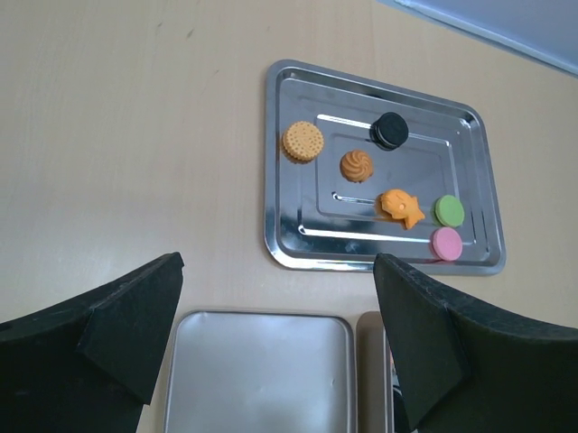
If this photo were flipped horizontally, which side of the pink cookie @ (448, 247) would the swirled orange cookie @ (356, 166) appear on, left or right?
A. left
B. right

B.

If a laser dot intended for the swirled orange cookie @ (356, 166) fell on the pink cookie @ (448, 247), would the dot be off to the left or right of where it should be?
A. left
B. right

B.

